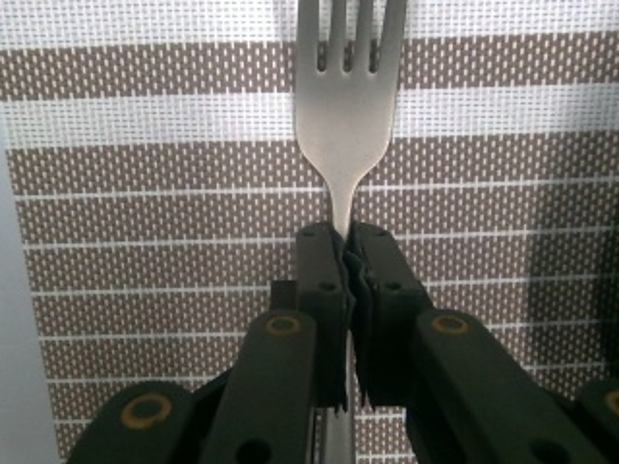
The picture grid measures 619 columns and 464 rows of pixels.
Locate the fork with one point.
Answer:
(349, 107)

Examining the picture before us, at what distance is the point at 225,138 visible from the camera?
10.2 cm

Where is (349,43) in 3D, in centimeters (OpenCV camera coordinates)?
(0.9, -4.4, 9.8)

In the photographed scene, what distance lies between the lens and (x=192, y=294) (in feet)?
0.364

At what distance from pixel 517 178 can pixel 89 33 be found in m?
0.108

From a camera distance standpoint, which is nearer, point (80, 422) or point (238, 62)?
point (238, 62)

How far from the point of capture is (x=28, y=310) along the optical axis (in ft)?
0.364

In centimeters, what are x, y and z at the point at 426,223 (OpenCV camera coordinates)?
(3.0, -0.2, 10.8)

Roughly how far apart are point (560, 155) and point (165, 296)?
0.351ft

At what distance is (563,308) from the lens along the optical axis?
0.114 m

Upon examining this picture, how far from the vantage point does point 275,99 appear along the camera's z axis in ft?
0.328

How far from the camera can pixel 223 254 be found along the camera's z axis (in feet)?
0.357

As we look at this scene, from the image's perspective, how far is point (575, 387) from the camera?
119 millimetres

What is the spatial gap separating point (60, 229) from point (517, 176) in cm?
11.6

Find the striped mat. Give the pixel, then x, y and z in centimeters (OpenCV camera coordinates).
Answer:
[134, 223], at (-4.5, -0.2, 10.6)

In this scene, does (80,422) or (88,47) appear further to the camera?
(80,422)

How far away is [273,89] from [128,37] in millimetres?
35

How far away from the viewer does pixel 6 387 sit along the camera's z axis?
116 millimetres
